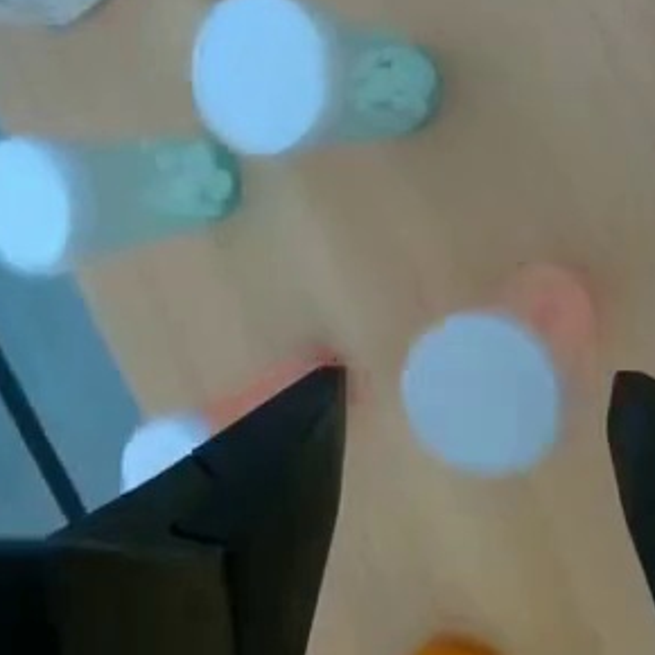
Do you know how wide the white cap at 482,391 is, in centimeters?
2.6 centimeters

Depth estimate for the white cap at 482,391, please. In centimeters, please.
11.7 centimeters

